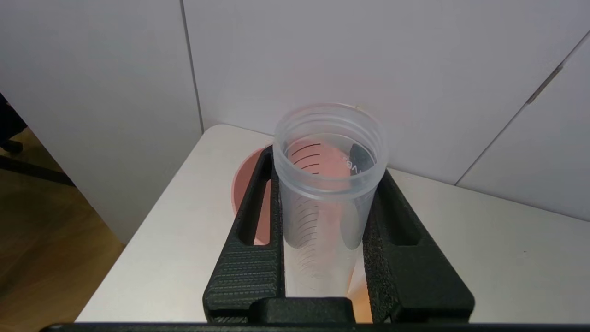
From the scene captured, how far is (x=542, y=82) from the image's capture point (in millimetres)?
305

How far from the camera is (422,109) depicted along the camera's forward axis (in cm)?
36.3

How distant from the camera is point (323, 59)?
34.4cm

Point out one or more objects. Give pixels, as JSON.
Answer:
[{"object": "clear test tube", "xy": [329, 202]}]

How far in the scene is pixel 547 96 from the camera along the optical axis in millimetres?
314

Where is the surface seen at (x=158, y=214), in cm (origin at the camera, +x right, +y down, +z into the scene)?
(-16.6, 6.3, 36.8)

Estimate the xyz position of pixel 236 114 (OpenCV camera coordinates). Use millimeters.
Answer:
(-83, -73, 444)

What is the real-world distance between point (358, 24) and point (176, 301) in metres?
0.343

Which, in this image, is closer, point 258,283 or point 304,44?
point 258,283

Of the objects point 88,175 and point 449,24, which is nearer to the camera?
point 449,24

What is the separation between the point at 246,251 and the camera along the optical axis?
0.076m

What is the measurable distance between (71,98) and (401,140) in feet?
1.765

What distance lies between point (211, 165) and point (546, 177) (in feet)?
1.487

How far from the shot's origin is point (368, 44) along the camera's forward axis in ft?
1.042

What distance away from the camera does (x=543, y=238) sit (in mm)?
393

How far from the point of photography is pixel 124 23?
14.46 inches

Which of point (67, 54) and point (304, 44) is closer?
point (304, 44)

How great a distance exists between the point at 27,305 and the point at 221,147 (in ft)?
3.590
